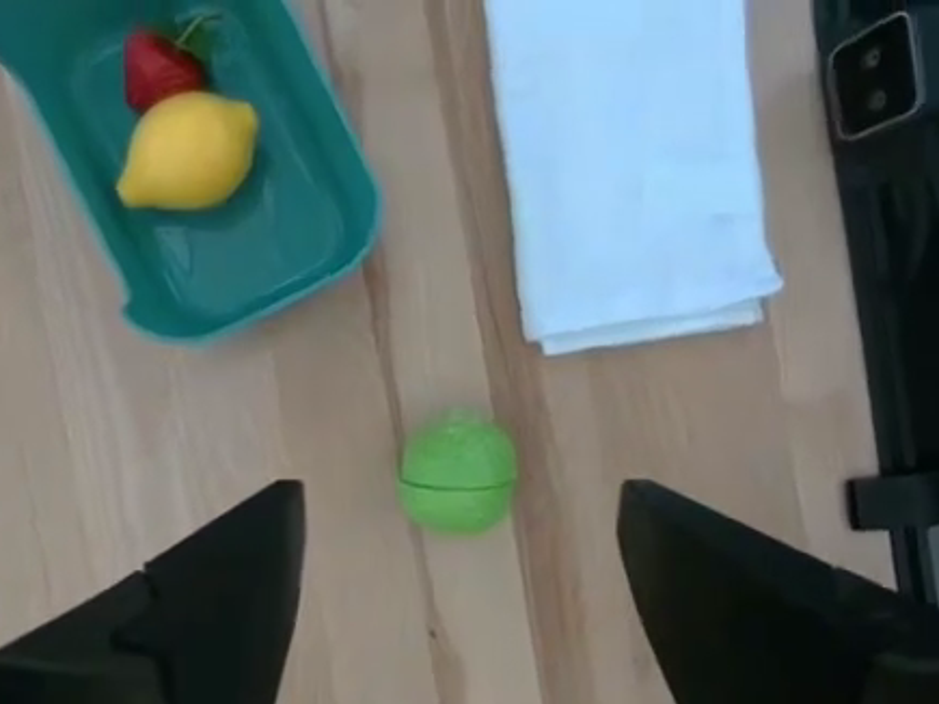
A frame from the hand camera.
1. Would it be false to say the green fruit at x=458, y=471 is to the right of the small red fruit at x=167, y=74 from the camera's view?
no
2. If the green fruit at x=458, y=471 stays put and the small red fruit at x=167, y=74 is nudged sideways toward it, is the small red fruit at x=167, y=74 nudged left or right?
right
